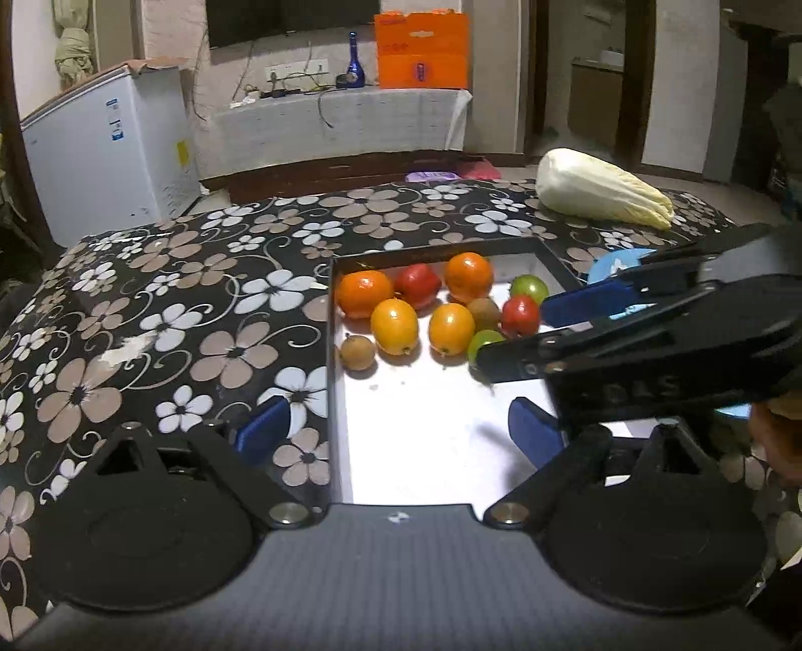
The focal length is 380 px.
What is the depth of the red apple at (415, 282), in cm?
29.0
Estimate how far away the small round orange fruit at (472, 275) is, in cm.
29.3
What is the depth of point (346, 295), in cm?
26.5
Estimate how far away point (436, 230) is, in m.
0.412
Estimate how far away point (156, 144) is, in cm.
137.1
